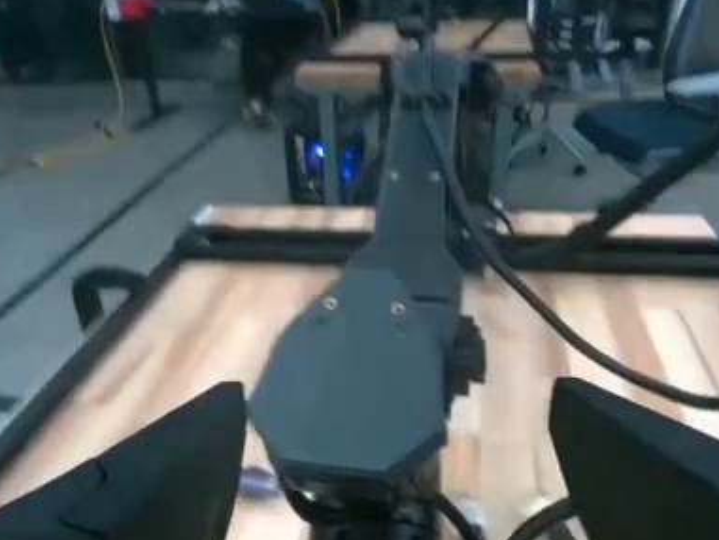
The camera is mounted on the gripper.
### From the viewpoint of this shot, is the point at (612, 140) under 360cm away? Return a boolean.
True

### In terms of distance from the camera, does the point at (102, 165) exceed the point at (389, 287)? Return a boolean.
True

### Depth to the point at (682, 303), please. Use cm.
Approximately 70cm.

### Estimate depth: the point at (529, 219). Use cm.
89cm.

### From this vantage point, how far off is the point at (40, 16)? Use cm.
Estimated at 463cm.

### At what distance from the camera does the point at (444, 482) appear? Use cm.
The camera is 48cm from the point at (444, 482).

